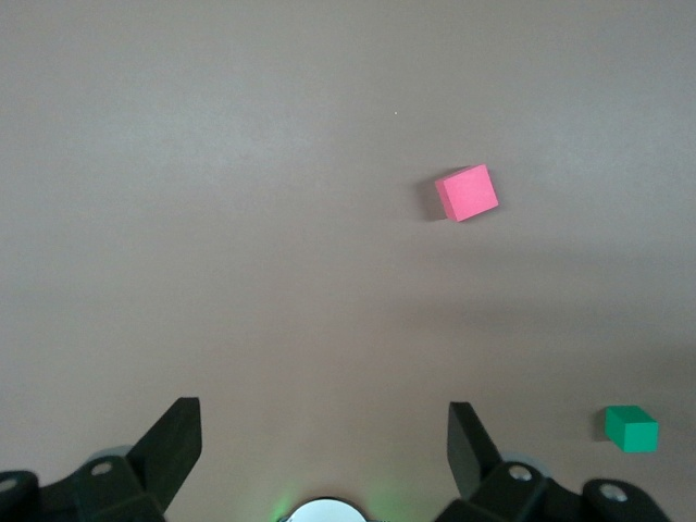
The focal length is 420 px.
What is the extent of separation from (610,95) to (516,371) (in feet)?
1.41

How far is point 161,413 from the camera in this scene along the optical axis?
2.249ft

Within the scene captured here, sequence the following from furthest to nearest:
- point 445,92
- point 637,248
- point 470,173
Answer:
point 637,248 > point 445,92 > point 470,173

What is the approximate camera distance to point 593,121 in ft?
1.96

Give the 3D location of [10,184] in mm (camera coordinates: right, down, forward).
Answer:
(-505, -120, 619)

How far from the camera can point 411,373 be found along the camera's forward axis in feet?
2.20

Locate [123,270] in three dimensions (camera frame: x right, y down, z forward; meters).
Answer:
(-0.349, 0.007, 0.641)

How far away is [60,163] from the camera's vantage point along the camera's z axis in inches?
24.12

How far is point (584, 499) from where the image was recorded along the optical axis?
0.319ft

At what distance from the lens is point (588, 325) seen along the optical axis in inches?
25.75

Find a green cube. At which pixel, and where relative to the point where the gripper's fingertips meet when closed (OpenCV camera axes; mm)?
[633, 427], offset (438, 184, 469)

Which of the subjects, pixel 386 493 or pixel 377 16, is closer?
pixel 377 16

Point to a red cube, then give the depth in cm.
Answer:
[467,193], 56.0 cm

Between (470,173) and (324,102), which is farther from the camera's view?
(324,102)

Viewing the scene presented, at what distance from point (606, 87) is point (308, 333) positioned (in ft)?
1.84

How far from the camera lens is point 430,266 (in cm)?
63.8

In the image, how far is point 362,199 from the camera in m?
0.62

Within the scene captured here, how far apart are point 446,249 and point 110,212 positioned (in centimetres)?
50.6

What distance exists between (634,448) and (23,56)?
1.06 meters
